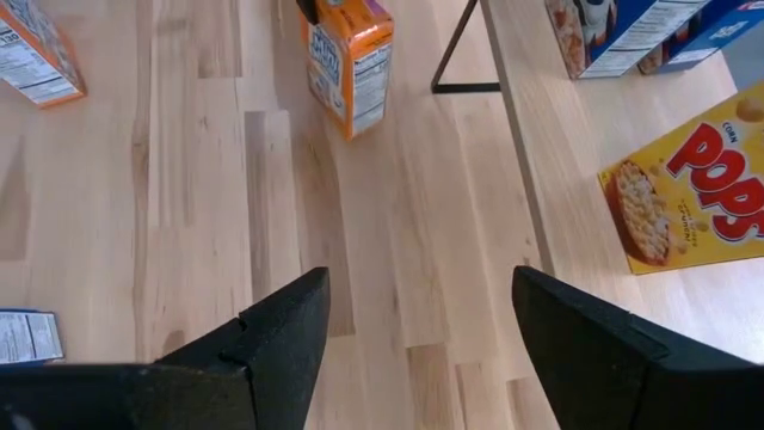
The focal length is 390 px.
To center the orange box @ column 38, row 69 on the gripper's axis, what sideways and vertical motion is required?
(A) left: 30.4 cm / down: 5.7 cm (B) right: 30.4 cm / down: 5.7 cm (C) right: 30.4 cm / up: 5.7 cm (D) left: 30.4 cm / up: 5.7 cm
(D)
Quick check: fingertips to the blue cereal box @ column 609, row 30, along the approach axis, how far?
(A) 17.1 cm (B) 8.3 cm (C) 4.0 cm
(A)
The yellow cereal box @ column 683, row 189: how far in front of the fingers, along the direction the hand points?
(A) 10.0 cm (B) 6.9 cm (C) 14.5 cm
(A)
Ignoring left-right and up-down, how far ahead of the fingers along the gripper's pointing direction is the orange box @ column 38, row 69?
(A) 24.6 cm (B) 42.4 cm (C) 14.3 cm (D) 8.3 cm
(A)
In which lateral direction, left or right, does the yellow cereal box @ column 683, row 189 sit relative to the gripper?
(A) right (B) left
(A)
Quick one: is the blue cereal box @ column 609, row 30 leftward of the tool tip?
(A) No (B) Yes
(A)
